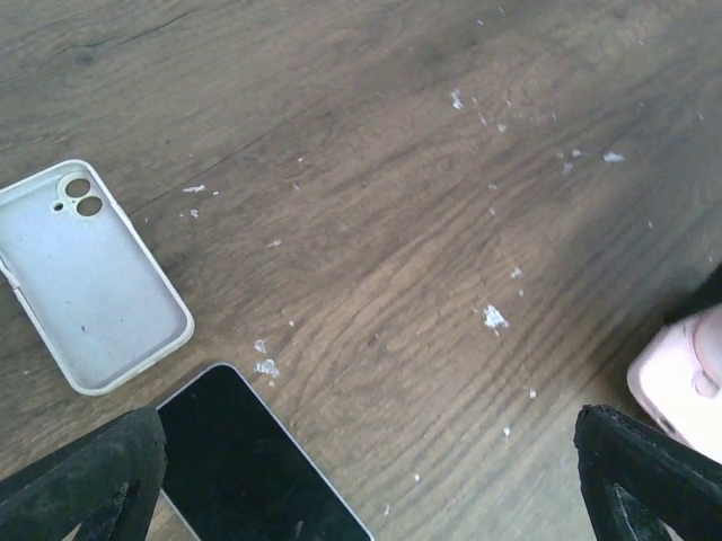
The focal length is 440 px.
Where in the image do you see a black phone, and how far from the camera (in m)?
(254, 467), 0.254 m

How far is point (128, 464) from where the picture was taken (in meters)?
0.08

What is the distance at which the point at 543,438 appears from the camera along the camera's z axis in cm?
29.7

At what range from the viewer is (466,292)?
1.067 feet

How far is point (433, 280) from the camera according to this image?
0.32m

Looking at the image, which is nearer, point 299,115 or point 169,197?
point 169,197

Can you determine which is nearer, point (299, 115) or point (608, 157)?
point (299, 115)

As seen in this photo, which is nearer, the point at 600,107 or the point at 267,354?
the point at 267,354

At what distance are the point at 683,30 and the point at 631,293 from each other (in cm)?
33.8

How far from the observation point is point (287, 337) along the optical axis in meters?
0.29

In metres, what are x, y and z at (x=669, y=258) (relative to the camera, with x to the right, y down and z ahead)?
(0.256, -0.013, 0.368)

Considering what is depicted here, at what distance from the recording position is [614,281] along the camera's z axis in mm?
350

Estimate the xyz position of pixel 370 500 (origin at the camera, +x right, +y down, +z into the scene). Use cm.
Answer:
(0.3, 13.7, 26.6)

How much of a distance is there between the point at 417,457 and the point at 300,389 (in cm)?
8.6

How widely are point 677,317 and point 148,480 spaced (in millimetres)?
335

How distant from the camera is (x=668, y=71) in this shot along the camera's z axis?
0.45 meters

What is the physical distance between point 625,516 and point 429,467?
0.694ft

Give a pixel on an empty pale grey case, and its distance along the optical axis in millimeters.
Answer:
(96, 283), 279 millimeters

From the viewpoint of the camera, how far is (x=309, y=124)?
35.4 centimetres
